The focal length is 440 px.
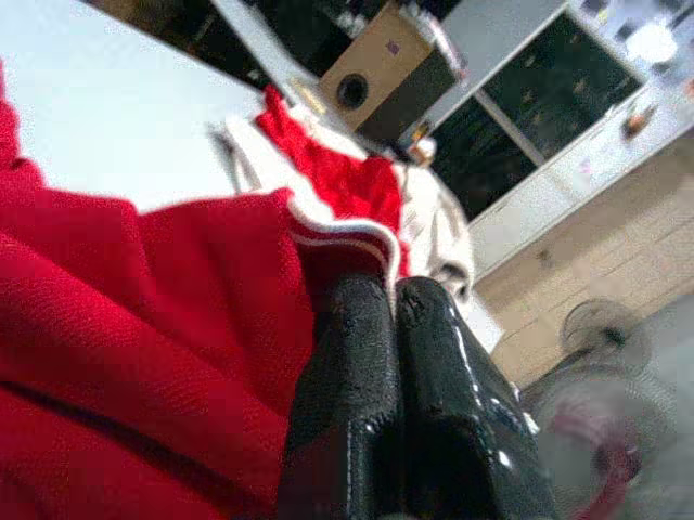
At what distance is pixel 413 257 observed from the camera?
81.3 cm

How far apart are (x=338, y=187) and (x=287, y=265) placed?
640 mm

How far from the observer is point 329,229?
3.84 inches

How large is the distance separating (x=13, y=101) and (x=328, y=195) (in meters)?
0.438

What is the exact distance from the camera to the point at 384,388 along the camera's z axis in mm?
60

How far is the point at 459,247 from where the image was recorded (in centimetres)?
87.1

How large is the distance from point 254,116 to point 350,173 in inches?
7.43

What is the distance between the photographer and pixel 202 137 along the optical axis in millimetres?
551

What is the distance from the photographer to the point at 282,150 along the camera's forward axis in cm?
72.4

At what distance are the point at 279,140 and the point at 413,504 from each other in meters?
0.710

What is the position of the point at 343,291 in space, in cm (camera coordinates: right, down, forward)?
(-0.1, 0.5, 7.8)

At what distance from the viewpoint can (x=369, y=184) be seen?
0.762m

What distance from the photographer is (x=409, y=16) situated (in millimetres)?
1071

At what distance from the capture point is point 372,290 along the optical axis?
79mm

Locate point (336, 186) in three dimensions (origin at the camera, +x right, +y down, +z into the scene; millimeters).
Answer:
(-21, -126, 737)

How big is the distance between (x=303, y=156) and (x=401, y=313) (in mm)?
702

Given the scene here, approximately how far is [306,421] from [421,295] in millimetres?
31

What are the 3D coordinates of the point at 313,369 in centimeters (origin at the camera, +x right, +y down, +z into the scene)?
(-0.5, 1.6, 6.6)
